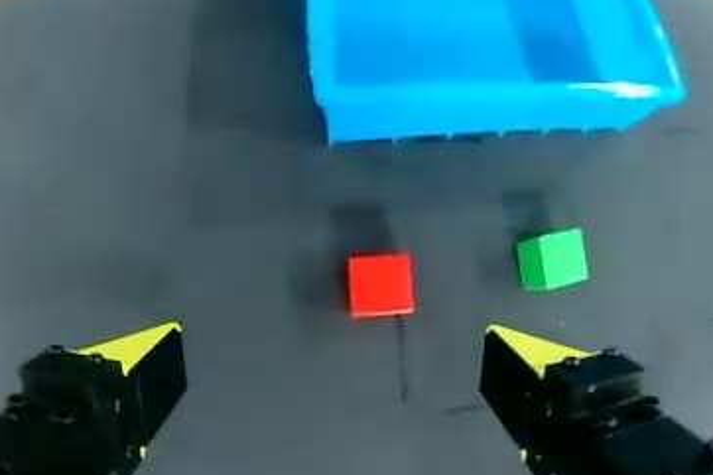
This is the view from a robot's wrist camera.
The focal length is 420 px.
Measured across, the red cube @ (381, 280) comes to 0.030 meters.
The green cube @ (552, 259) and the blue plastic box differ in depth, and the closer of them is the green cube.
